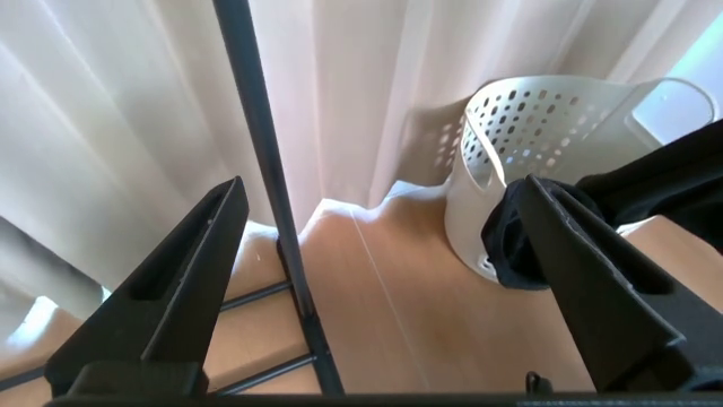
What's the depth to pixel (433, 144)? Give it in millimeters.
847 mm
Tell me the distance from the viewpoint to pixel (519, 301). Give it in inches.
33.1 in
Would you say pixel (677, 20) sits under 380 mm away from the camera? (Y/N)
N
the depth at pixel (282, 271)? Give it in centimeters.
86.4 cm
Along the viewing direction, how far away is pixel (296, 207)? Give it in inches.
31.6 in
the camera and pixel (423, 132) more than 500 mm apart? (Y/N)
Y
